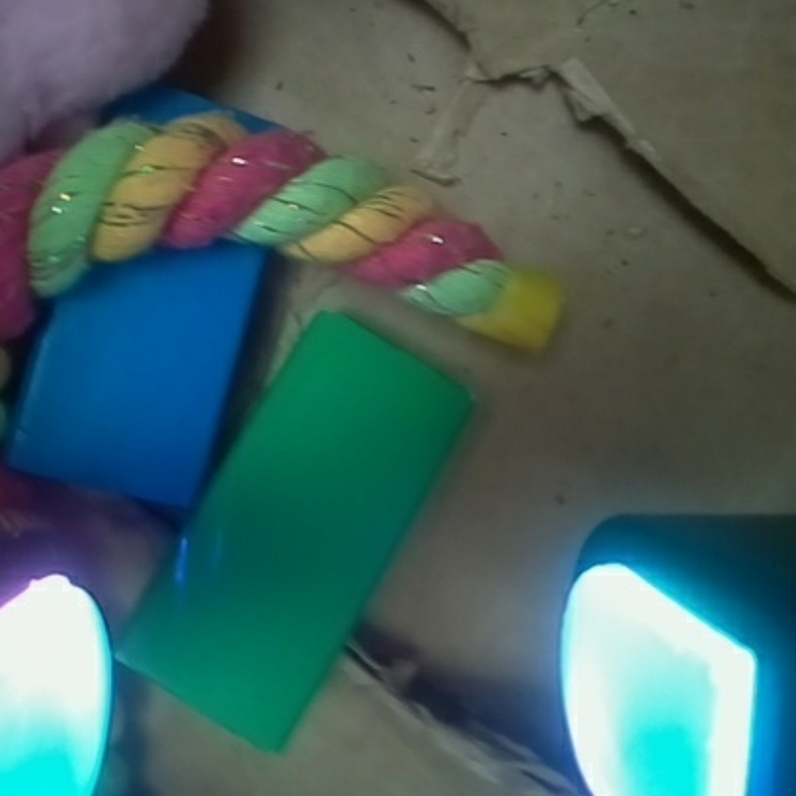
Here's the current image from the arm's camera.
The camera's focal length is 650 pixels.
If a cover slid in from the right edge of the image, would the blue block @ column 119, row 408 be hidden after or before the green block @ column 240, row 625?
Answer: after
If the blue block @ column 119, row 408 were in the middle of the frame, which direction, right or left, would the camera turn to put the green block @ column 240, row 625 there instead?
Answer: right
